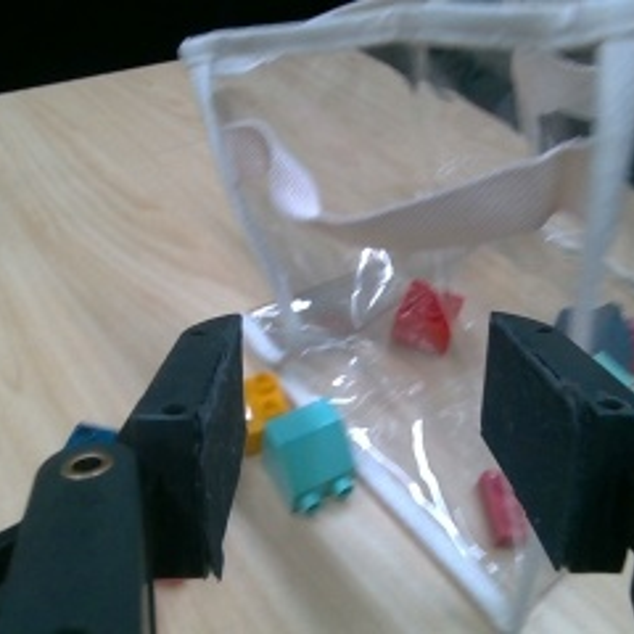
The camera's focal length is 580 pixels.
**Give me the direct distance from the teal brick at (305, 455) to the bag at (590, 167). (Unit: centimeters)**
15.4 centimeters.

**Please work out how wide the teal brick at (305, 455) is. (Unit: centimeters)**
3.5 centimeters.

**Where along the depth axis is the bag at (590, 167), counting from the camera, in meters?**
0.141 meters.

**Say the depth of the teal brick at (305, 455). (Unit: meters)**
0.239 meters.

